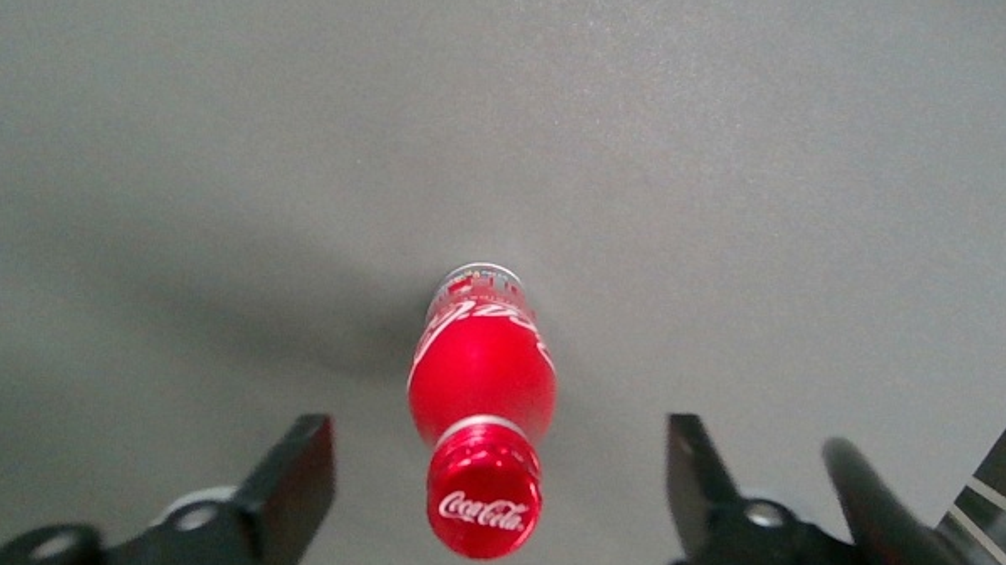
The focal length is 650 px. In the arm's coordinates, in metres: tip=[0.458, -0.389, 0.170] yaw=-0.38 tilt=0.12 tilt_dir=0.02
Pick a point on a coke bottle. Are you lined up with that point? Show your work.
Coke bottle: pixel (475, 473)
Going straight down, the gripper lands at: (491, 432)
Error right in the picture ≈ -0.004 m
Error up in the picture ≈ 0.003 m
Picture right, in the arm's axes = (cos(yaw), sin(yaw)) = (cos(-0.38), sin(-0.38)) = (0.929, -0.371)
Picture up, in the arm's axes = (-sin(yaw), cos(yaw)) = (0.371, 0.929)
Move = error right × picture right + error up × picture up = -0.004 × (0.929, -0.371) + 0.003 × (0.371, 0.929) = (-0.003, 0.004) m
New position = tip + move = (0.458, -0.389) + (-0.003, 0.004) = (0.455, -0.385) m
Length of the move = √((-0.003)² + 0.004²) = 0.005 m
Lined up (within 0.02 m)? 0.005 < 0.02, so yes
